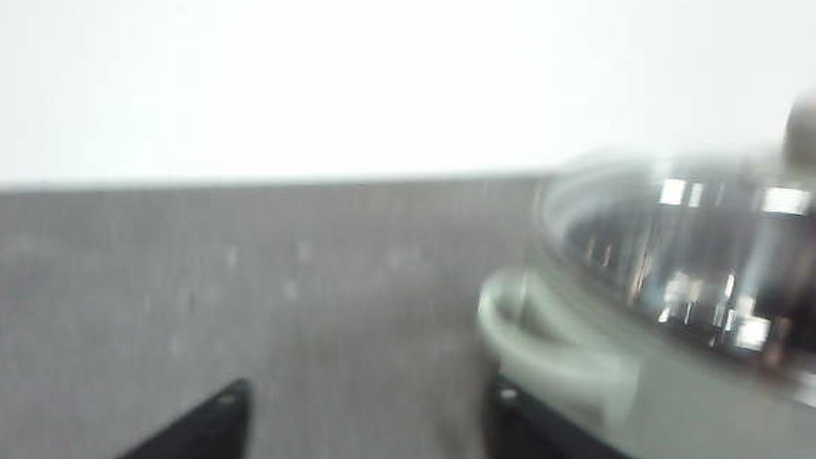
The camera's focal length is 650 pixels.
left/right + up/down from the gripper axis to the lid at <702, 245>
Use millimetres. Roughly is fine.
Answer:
197 mm right, 52 mm down
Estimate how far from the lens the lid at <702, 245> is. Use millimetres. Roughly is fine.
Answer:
approx. 387 mm
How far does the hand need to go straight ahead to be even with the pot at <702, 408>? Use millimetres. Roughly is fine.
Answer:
approx. 70 mm
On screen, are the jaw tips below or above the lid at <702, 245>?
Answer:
below
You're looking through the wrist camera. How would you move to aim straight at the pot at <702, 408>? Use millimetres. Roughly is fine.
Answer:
110 mm right, 47 mm down
